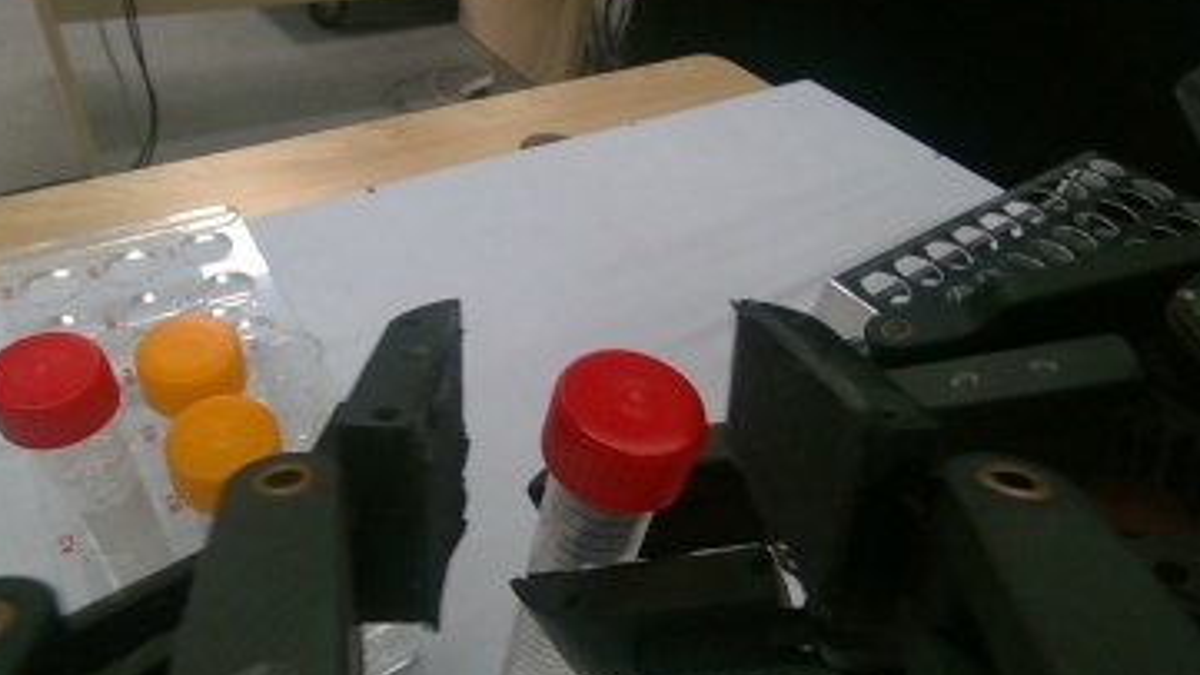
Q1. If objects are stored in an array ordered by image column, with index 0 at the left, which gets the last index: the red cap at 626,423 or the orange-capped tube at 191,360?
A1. the red cap

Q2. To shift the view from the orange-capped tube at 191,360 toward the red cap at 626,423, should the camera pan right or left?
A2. right

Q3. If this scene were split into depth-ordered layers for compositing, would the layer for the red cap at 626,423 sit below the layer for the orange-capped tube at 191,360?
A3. no

